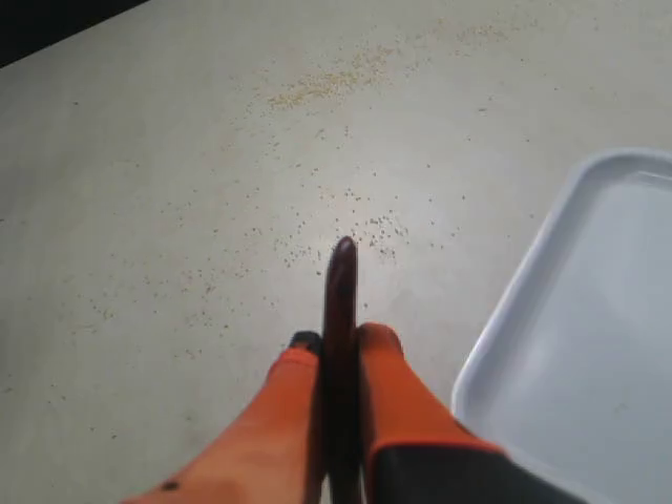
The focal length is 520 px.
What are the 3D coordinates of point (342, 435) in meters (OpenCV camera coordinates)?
(0.002, 0.041, 0.103)

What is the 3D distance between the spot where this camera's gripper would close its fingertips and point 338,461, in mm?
20

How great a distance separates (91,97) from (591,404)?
59.1cm

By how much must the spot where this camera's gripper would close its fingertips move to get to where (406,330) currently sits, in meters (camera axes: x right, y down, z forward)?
(0.037, 0.020, 0.157)

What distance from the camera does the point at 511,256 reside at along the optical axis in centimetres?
28.6

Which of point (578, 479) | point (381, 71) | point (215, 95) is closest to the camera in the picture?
point (578, 479)

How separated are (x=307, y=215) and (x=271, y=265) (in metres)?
0.04

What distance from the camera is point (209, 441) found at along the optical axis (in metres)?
0.27

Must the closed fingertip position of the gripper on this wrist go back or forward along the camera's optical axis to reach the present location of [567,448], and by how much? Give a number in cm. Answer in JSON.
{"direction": "forward", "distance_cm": 9.8}

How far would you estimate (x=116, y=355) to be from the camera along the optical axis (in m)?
0.33

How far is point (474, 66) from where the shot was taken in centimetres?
41.4

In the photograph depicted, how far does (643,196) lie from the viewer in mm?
286

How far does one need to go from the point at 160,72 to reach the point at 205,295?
0.36m

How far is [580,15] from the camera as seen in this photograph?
0.41 m

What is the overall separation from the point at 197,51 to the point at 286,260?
0.37 meters

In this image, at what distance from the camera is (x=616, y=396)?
0.23 m

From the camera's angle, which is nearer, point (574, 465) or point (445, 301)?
point (574, 465)

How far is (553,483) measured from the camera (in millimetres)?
211

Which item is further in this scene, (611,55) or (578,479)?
(611,55)

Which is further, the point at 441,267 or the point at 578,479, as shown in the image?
the point at 441,267

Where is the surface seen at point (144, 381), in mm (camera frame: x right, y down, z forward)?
(-112, 89, 306)

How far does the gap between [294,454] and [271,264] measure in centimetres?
27.0

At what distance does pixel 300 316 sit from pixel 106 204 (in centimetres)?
23.5

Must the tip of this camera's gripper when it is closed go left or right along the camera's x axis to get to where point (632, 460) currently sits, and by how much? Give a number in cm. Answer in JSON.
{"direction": "right", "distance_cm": 11.7}

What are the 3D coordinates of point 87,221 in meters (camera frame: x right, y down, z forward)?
(-0.206, -0.008, 0.435)

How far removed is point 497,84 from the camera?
1.279 ft

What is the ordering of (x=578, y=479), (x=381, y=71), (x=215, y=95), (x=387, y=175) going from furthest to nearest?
1. (x=215, y=95)
2. (x=381, y=71)
3. (x=387, y=175)
4. (x=578, y=479)
